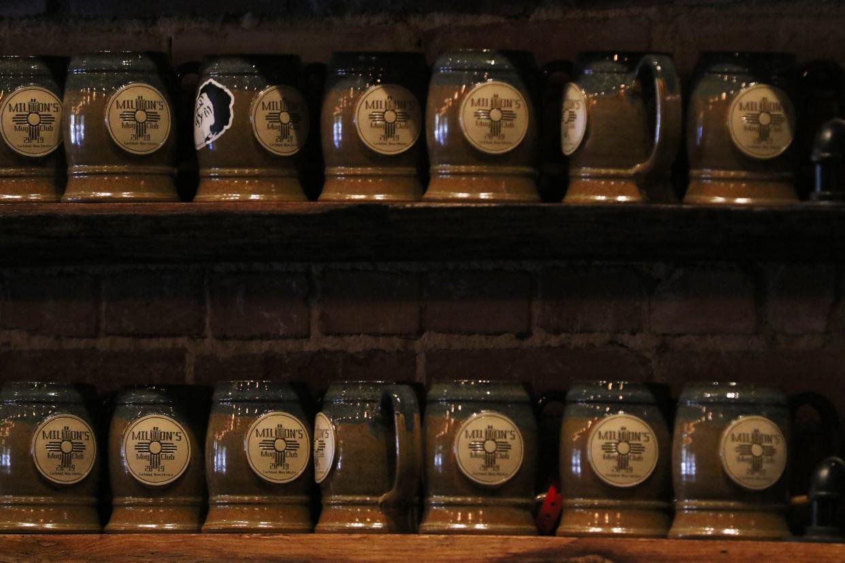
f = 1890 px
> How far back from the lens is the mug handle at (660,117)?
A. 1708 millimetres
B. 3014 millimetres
A
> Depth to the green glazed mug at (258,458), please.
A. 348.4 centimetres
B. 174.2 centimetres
B
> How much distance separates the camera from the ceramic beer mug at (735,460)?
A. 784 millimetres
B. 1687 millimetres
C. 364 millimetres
B
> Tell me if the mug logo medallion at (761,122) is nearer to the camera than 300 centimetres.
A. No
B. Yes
B
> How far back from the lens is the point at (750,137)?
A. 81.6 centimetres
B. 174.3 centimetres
B
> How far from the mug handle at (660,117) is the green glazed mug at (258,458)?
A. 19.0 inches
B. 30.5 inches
A
